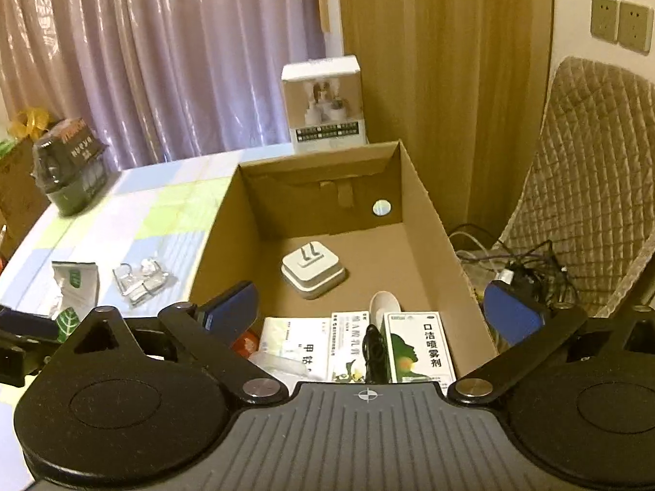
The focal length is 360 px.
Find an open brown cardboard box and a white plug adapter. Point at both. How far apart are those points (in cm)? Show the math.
Open brown cardboard box: at (419, 196), depth ≈ 37.8 cm
White plug adapter: at (313, 273), depth ≈ 41.4 cm
Offset in the image plane ≈ 14.9 cm
Depth offset = 41.4 - 37.8 = 3.6 cm
Straight-line distance = √(offset in the image plane² + depth offset²) = √(14.9² + 3.6²) = 15.3 cm
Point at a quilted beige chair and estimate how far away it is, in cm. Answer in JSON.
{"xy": [606, 172], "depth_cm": 57.5}
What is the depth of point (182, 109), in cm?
150.7
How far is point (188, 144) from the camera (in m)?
1.61
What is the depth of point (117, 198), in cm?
65.2
